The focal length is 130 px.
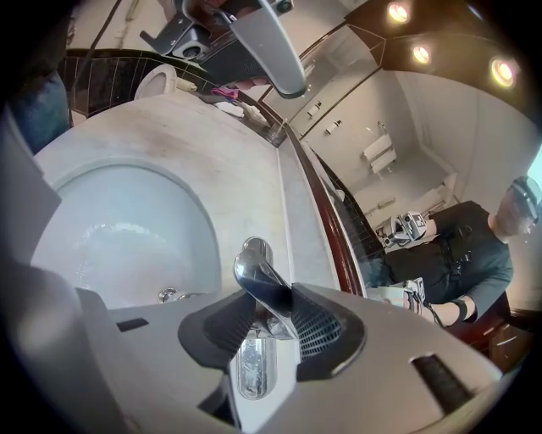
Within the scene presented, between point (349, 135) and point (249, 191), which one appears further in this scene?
point (349, 135)

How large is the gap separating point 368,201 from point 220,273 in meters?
1.86

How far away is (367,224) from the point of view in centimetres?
141.0

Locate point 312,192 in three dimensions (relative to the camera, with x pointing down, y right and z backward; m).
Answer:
(-0.068, 0.102, -0.315)

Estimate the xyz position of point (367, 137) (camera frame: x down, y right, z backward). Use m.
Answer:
(-0.850, 0.996, -1.011)

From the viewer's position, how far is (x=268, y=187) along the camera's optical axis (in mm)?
395

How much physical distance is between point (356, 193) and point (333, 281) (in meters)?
1.84

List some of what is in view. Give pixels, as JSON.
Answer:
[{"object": "sink", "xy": [127, 221]}, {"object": "chrome faucet lever", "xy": [257, 274]}]

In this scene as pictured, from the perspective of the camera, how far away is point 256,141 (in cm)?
55.4

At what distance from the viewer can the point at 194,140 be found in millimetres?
287

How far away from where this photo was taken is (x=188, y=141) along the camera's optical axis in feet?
0.89

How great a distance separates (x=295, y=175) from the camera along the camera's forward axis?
419 millimetres

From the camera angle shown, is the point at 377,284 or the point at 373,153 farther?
the point at 373,153

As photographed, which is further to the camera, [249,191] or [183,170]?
[249,191]

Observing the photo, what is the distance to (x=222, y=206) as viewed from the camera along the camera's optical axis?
24.6cm

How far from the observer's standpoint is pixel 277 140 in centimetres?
68.8

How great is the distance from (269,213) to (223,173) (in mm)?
155

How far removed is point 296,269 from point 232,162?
33.2 cm
